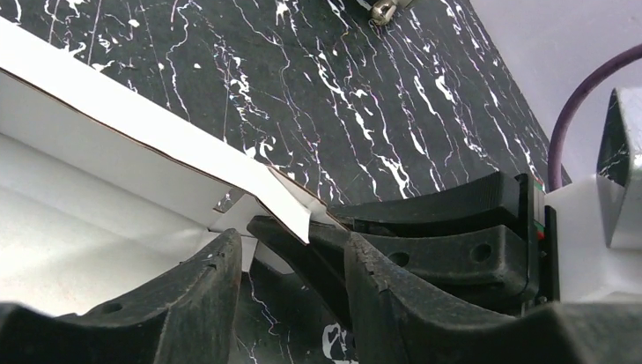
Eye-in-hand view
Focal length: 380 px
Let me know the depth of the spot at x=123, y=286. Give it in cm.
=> Roughly 18.0 cm
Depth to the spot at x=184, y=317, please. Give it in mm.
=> Roughly 76 mm
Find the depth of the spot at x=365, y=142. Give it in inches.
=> Roughly 13.6 in
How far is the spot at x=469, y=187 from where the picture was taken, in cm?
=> Roughly 16.4 cm
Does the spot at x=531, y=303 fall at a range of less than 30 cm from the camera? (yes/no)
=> Yes
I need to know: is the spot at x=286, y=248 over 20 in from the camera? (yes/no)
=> No
